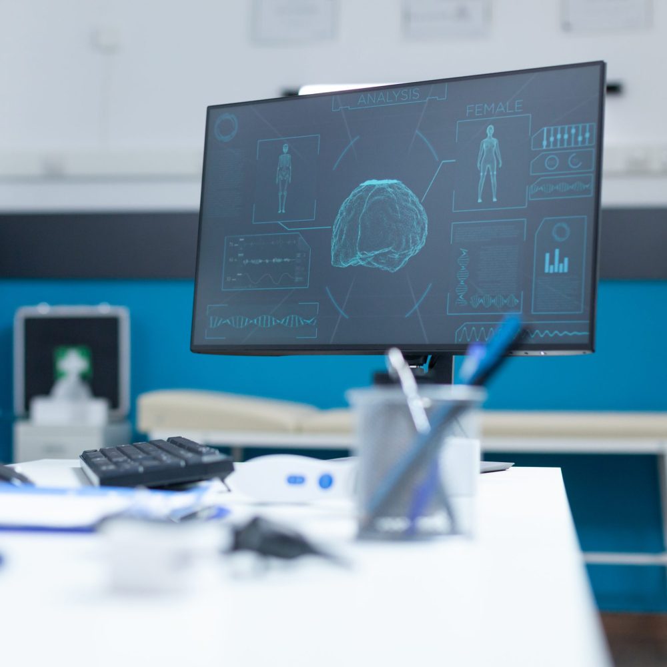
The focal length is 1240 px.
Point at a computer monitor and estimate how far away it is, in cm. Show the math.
Position in the image: (404, 215)
Opposite edges: (197, 252), (597, 185)
Size in the image = sqrt((597 - 197)^2 + (252 - 185)^2) = 406 px
Real size: about 59.3 cm
Distance from the camera = focal length * real size / size in the image = 1240 * 59.3 / 406 = 181.1 cm
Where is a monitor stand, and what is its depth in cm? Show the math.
Position in the image: (445, 376)
Opposite edges: (422, 355), (499, 469)
Size in the image = sqrt((499 - 422)^2 + (469 - 355)^2) = 138 px
Real size: about 20.2 cm
Distance from the camera = focal length * real size / size in the image = 1240 * 20.2 / 138 = 181.5 cm
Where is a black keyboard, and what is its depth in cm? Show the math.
Position in the image: (155, 463)
Opposite edges: (81, 466), (231, 461)
Size in the image = sqrt((231 - 81)^2 + (466 - 461)^2) = 150 px
Real size: about 18.3 cm
Distance from the camera = focal length * real size / size in the image = 1240 * 18.3 / 150 = 151.3 cm
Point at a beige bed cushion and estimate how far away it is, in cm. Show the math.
Position in the image: (218, 412)
Opposite edges: (137, 408), (317, 412)
Size in the image = sqrt((317 - 137)^2 + (412 - 408)^2) = 180 px
Real size: about 53.0 cm
Distance from the camera = focal length * real size / size in the image = 1240 * 53.0 / 180 = 365.1 cm
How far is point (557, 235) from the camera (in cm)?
171.7
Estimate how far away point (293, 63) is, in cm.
461.6
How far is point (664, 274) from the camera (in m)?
4.115
